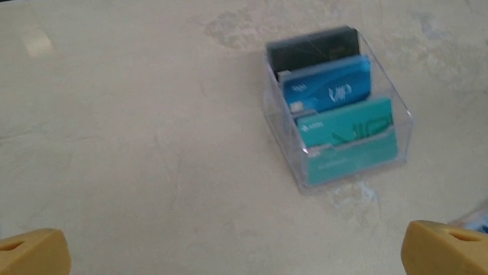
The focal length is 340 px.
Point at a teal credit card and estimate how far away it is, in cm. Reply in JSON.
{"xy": [350, 139], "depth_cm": 29.2}
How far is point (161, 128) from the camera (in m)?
0.342
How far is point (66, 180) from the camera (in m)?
0.309
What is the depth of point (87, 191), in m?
0.302
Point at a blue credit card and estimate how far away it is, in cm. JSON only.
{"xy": [320, 88], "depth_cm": 29.9}
